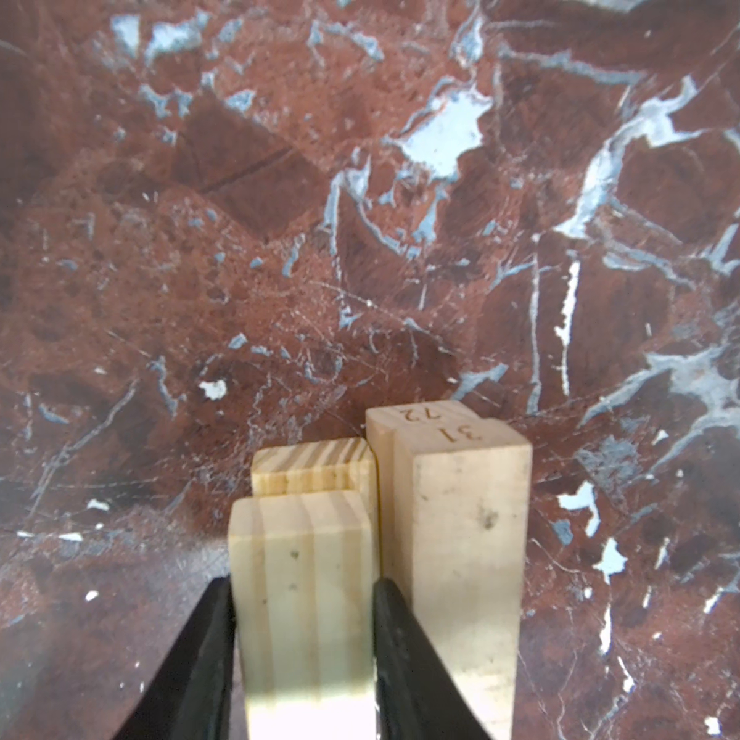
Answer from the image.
**If the numbered block located at <457, 544> shifted slightly right in the frame, would the horizontal distance between the numbered block located at <457, 544> and the wood block located at <306, 609> shrink?**
no

**If I put my fingers on the right side of the numbered block located at <457, 544>, from the camera's view, are they between the numbered block located at <457, 544> and the wood block located at <306, 609>?**
no

